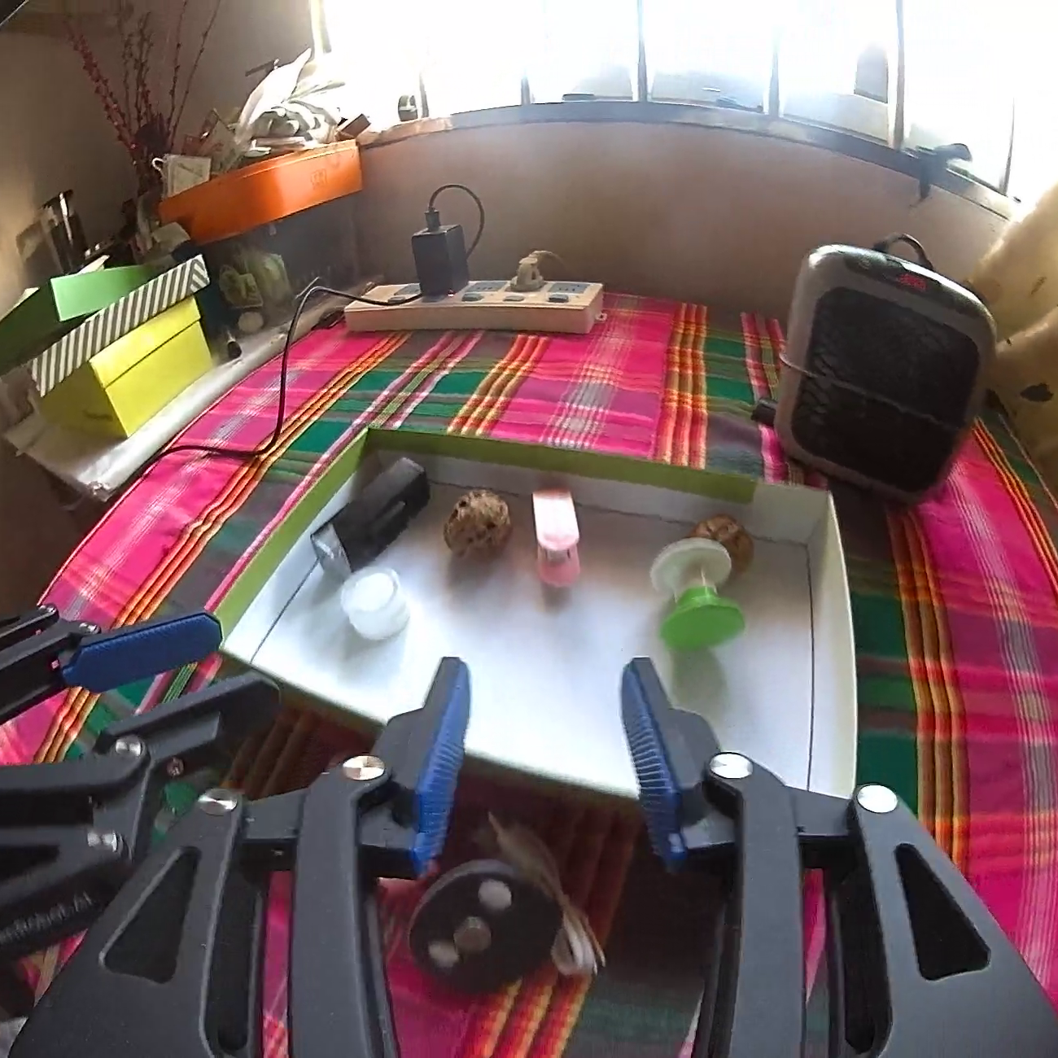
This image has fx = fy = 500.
If a function returns true when its first argument is farther from the camera, does `check(the walnut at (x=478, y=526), the power strip)` return true?
(A) no
(B) yes
-> A
Pushing it away from the image centre, which direction does the orange tray at (x=252, y=196) go: right or left?
(A) left
(B) right
-> A
Which fits the blank to make this true, farther from or closer to: 'the power strip is ___ the camera than the walnut'?
(A) closer to
(B) farther from
-> B
If the robot shifts sideways to the camera's left, does it go toward or away from the yellow box at (x=139, y=373)?
(A) toward
(B) away from
-> A
If you swept your gaze across the photo from one side edge to the other, which edge, left or right, should you start from to reach the orange tray at (x=252, y=196) as late as possible?
(A) left
(B) right
-> B
